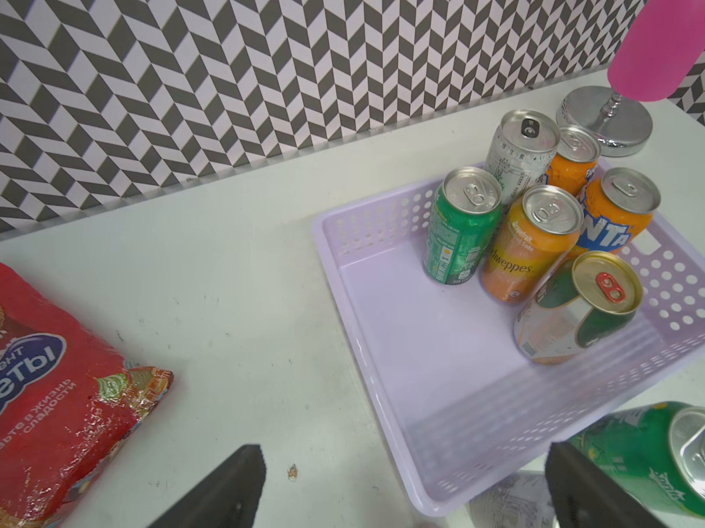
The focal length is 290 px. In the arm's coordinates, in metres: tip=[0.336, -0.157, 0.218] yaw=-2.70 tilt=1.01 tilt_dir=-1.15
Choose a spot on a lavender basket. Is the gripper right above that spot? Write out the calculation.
Lavender basket: pixel (472, 409)
Where the gripper would land: (384, 465)
Offset right in the image: about 0.087 m
Offset up in the image: about 0.045 m
Image right, in the arm's axes = (cos(yaw), sin(yaw)) = (cos(-2.70), sin(-2.70)) = (-0.904, -0.427)
Image up, in the arm's axes = (-sin(yaw), cos(yaw)) = (0.427, -0.904)
Move = offset right * image right + offset up * image up = 0.087 * (-0.904, -0.427) + 0.045 * (0.427, -0.904) = (-0.059, -0.078) m
Target = tip + move = (0.336, -0.157) + (-0.059, -0.078) = (0.277, -0.235) m
Length of the move = sqrt((-0.059)^2 + (-0.078)^2) = 0.098 m
Lined up (within 0.02 m)? 0.098 >= 0.02, so no
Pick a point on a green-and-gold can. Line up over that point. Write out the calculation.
Green-and-gold can: pixel (587, 301)
Where the gripper would land: (384, 465)
Offset right in the image: about 0.153 m
Offset up in the image: about 0.100 m
Image right, in the arm's axes = (cos(yaw), sin(yaw)) = (cos(-2.70), sin(-2.70)) = (-0.904, -0.427)
Image up, in the arm's axes = (-sin(yaw), cos(yaw)) = (0.427, -0.904)
Move = offset right * image right + offset up * image up = 0.153 * (-0.904, -0.427) + 0.100 * (0.427, -0.904) = (-0.096, -0.156) m
Target = tip + move = (0.336, -0.157) + (-0.096, -0.156) = (0.240, -0.313) m
Length of the move = sqrt((-0.096)^2 + (-0.156)^2) = 0.183 m
Already lined up (within 0.02 m)? 0.183 >= 0.02, so no
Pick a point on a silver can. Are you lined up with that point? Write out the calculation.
Silver can: pixel (522, 151)
Where the gripper would land: (384, 465)
Offset right in the image: about 0.116 m
Offset up in the image: about 0.220 m
Image right, in the arm's axes = (cos(yaw), sin(yaw)) = (cos(-2.70), sin(-2.70)) = (-0.904, -0.427)
Image up, in the arm's axes = (-sin(yaw), cos(yaw)) = (0.427, -0.904)
Move = offset right * image right + offset up * image up = 0.116 * (-0.904, -0.427) + 0.220 * (0.427, -0.904) = (-0.011, -0.248) m
Target = tip + move = (0.336, -0.157) + (-0.011, -0.248) = (0.325, -0.405) m
Length of the move = sqrt((-0.011)^2 + (-0.248)^2) = 0.248 m
Lined up (within 0.02 m)? 0.248 >= 0.02, so no
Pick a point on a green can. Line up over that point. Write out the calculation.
Green can: pixel (466, 204)
Where the gripper would land: (384, 465)
Offset right in the image: about 0.072 m
Offset up in the image: about 0.190 m
Image right, in the arm's axes = (cos(yaw), sin(yaw)) = (cos(-2.70), sin(-2.70)) = (-0.904, -0.427)
Image up, in the arm's axes = (-sin(yaw), cos(yaw)) = (0.427, -0.904)
Move = offset right * image right + offset up * image up = 0.072 * (-0.904, -0.427) + 0.190 * (0.427, -0.904) = (0.016, -0.203) m
Target = tip + move = (0.336, -0.157) + (0.016, -0.203) = (0.352, -0.360) m
Length of the move = sqrt(0.016^2 + (-0.203)^2) = 0.204 m
Already lined up (within 0.02 m)? 0.204 >= 0.02, so no
